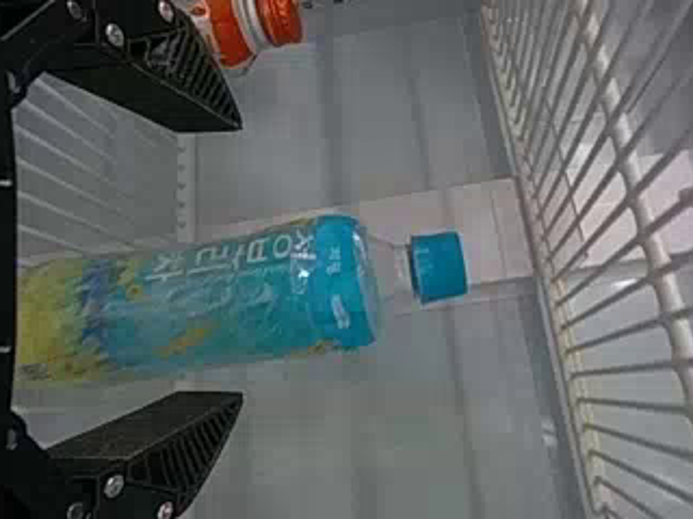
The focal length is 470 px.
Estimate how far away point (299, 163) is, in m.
0.412
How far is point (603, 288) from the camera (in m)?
0.363
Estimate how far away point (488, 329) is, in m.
0.366
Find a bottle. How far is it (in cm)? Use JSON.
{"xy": [273, 295], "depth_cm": 19.6}
